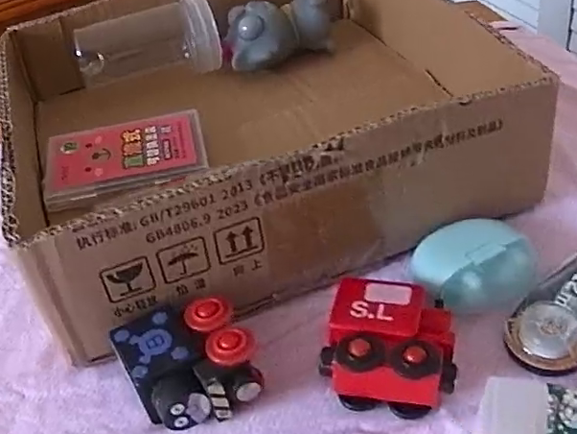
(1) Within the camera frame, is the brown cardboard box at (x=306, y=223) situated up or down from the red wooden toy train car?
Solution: Up
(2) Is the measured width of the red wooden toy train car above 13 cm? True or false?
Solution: False
